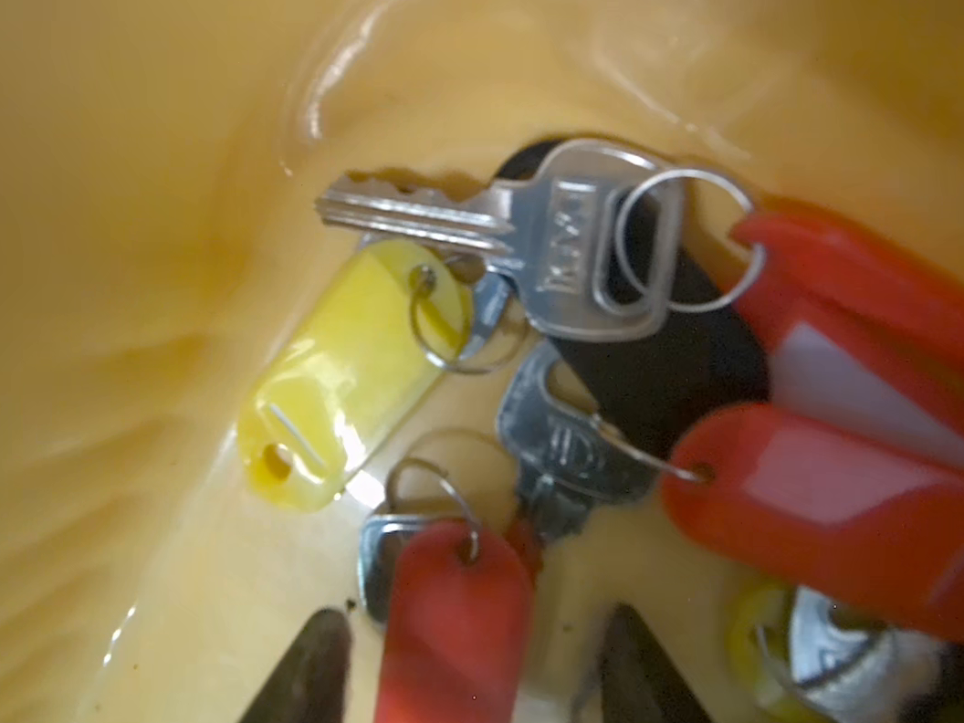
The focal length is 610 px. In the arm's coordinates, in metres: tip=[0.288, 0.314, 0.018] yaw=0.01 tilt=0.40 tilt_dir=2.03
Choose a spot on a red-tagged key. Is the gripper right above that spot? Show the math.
Red-tagged key: at (454, 676)
Where the gripper would land: (476, 624)
Gap right in the picture ~ -0.003 m
Gap up in the picture ~ -0.005 m
Picture right, in the arm's axes = (cos(yaw), sin(yaw)) = (cos(0.01), sin(0.01)) = (1.000, 0.010)
Picture up, in the arm's axes = (-sin(yaw), cos(yaw)) = (-0.010, 1.000)
Move = gap right * picture right + gap up * picture up = -0.003 * (1.000, 0.010) + (-0.005) * (-0.010, 1.000) = (-0.003, -0.005) m
New position = tip + move = (0.288, 0.314) + (-0.003, -0.005) = (0.285, 0.309) m
Distance to move = sqrt((-0.003)**2 + (-0.005)**2) = 0.006 m
Lined up (within 0.02 m)? 0.006 < 0.02, so yes
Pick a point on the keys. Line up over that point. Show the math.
Keys: at (561, 261)
Where the gripper would land: (476, 624)
Gap right in the picture ~ 0.012 m
Gap up in the picture ~ 0.054 m
Picture right, in the arm's axes = (cos(yaw), sin(yaw)) = (cos(0.01), sin(0.01)) = (1.000, 0.010)
Picture up, in the arm's axes = (-sin(yaw), cos(yaw)) = (-0.010, 1.000)
Move = gap right * picture right + gap up * picture up = 0.012 * (1.000, 0.010) + 0.054 * (-0.010, 1.000) = (0.011, 0.054) m
New position = tip + move = (0.288, 0.314) + (0.011, 0.054) = (0.299, 0.368) m
Distance to move = sqrt(0.011**2 + 0.054**2) = 0.055 m
Lined up before the move (within 0.02 m)? 0.055 >= 0.02, so no
